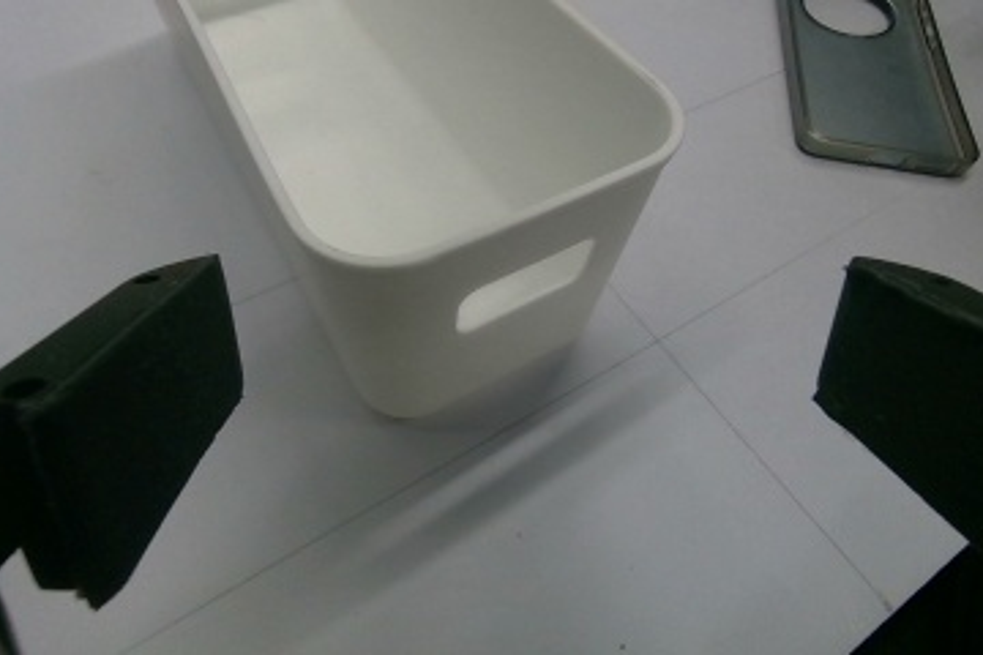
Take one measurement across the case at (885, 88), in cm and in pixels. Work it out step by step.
Actual span ≈ 9.2 cm
Edges: (787, 88), (957, 88)
Span in the image = 957 − 787 = 170 px
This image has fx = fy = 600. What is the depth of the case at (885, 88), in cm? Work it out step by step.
Depth = focal length × actual span ÷ span in the image = 600 × 9.2 ÷ 170 = 32.5 cm
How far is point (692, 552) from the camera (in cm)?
18.0
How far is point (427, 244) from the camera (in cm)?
23.7
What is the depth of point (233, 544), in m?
0.174
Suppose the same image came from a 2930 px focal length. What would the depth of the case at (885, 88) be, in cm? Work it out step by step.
Depth = focal length × actual span ÷ span in the image = 2930 × 9.2 ÷ 170 = 158.6 cm
